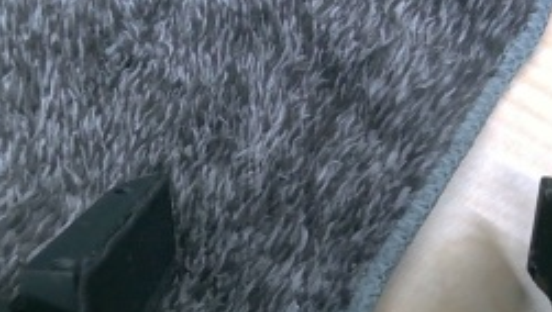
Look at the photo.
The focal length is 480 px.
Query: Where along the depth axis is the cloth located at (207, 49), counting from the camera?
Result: 4.2 inches
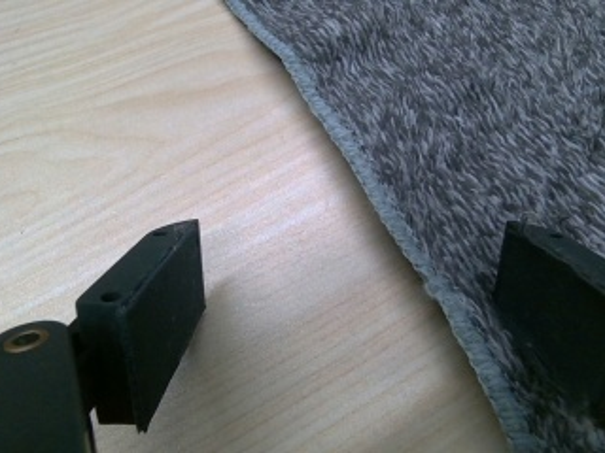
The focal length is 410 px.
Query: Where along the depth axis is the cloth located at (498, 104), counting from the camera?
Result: 4.9 inches
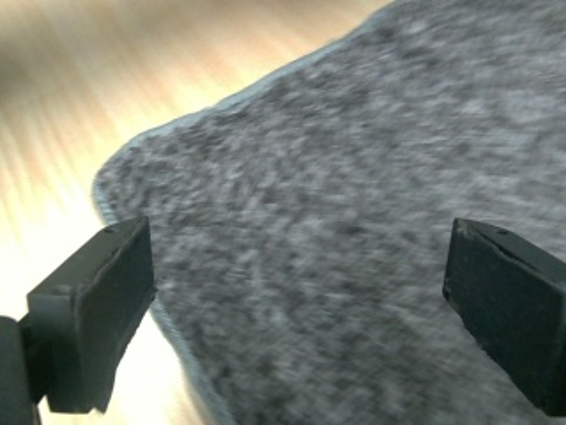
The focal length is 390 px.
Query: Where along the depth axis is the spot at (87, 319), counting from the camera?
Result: 2.5 inches
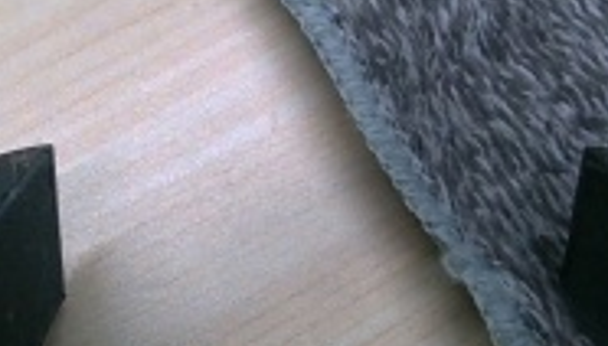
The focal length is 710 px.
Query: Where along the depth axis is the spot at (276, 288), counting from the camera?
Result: 4.2 inches
